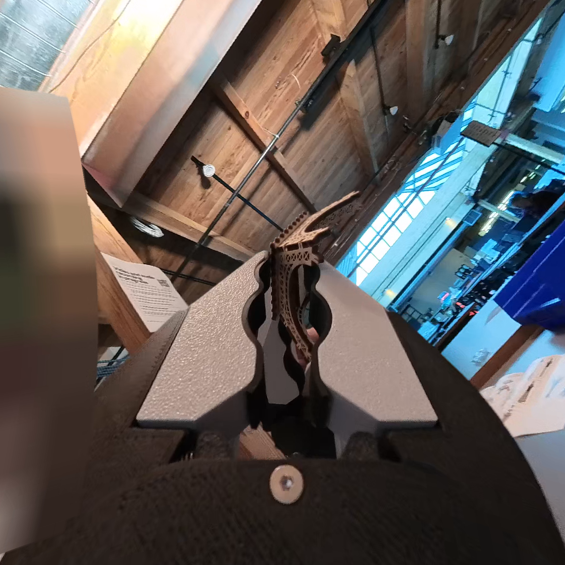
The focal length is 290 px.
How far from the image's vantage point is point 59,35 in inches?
48.26

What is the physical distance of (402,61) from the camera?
4147mm

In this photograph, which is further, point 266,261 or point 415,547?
point 266,261

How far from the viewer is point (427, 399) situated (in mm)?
67

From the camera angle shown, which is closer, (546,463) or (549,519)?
(549,519)

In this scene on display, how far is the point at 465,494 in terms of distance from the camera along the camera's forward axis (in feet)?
0.169

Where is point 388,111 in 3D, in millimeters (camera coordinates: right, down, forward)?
(1597, -2581, 4387)

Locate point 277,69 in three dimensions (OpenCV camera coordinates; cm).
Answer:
(-5.4, -210.4, 288.9)

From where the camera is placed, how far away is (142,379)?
0.072 metres

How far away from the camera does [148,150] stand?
58.68 inches

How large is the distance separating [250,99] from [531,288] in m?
3.054

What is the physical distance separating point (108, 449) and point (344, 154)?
5047 mm

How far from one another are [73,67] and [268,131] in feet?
6.959

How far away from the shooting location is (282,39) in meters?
2.729

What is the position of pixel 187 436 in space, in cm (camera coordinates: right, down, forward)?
(-2.0, 3.2, 6.2)

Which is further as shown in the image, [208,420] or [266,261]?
[266,261]

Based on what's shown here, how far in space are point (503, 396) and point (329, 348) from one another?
1.866 ft

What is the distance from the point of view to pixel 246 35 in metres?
2.485

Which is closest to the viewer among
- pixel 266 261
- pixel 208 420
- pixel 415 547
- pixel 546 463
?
pixel 415 547

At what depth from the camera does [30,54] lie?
120.1 centimetres

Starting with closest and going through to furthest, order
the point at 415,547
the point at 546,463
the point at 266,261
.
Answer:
the point at 415,547
the point at 266,261
the point at 546,463

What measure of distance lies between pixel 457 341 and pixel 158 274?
1.429 metres

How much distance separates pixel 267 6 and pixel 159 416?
3.358 meters
